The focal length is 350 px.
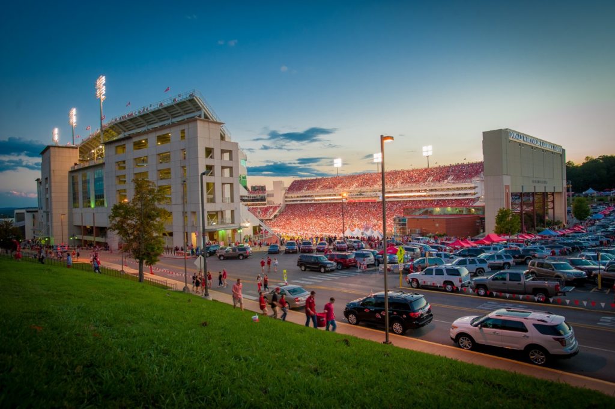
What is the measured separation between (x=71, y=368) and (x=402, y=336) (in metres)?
12.1

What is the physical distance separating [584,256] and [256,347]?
106ft

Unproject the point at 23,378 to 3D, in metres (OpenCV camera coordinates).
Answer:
(-4.33, 2.66, 5.41)

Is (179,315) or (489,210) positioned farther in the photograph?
(489,210)

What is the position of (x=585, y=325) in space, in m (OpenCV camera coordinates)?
(12.13, 5.26, 15.44)

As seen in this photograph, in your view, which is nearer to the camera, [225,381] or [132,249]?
[225,381]

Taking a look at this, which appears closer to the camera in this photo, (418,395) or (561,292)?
(418,395)

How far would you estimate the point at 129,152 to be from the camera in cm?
6312

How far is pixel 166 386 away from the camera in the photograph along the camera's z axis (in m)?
6.33

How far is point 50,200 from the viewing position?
78.8 m

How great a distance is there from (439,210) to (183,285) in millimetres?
55328

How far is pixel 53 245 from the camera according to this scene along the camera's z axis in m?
65.8

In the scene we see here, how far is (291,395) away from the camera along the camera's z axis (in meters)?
6.68

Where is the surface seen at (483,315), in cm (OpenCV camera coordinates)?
(867, 543, 1742)

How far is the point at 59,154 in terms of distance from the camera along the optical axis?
261 ft

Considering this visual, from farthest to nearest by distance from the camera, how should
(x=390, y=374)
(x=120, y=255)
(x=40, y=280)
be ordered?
(x=120, y=255)
(x=40, y=280)
(x=390, y=374)

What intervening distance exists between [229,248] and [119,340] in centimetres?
3623

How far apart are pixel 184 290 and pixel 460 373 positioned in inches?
786

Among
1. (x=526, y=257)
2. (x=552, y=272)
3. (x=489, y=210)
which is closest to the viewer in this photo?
(x=552, y=272)

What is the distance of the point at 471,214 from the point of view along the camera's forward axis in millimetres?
67750

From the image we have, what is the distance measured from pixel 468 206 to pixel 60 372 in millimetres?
71453

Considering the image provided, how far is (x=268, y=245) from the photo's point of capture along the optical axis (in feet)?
194

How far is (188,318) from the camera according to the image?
12.9m
